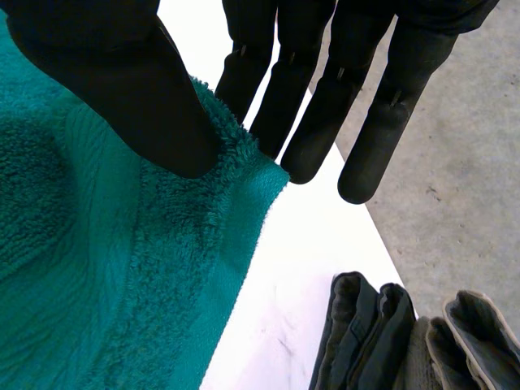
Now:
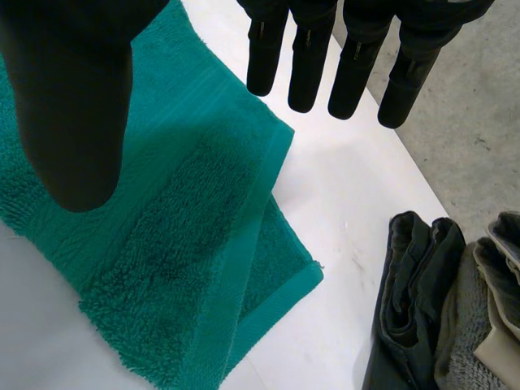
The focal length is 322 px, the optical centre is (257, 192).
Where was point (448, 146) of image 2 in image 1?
[399, 191]
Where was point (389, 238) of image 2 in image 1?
[330, 304]
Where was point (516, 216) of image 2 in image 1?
[477, 299]
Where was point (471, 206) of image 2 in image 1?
[417, 257]
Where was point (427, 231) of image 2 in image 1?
[374, 300]
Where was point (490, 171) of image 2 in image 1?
[438, 222]
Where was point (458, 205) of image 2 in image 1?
[404, 254]
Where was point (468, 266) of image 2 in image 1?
[419, 355]
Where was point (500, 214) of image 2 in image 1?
[459, 293]
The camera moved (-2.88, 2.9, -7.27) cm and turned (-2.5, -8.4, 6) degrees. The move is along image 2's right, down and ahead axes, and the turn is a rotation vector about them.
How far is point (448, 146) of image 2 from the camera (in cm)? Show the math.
In image 1: (399, 191)
Lens distortion: small
With the camera's turn undone = (399, 191) rotated by (2.5, 8.4, -6) degrees = (458, 158)
Disparity in y = 158 - 146 = 12 px
Pixels from centre = 158 - 192 = -34 px
Depth = (focal length * move down - pixels from centre * move ahead) / disparity = (322 * 2.9 - (-34) * (-7.27)) / 12 = (933.8 - 247.18) / 12 = 686.62 / 12 = 57.2 cm
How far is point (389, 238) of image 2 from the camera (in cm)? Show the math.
In image 1: (330, 304)
Lens distortion: small
With the camera's turn undone = (330, 304) rotated by (2.5, 8.4, -6) degrees = (391, 282)
Disparity in y = 282 - 238 = 44 px
Pixels from centre = 282 - 192 = 90 px
Depth = (focal length * move down - pixels from centre * move ahead) / disparity = (322 * 2.9 - 90 * (-7.27)) / 44 = (933.8 - (-654.3)) / 44 = 1588.1 / 44 = 36.1 cm
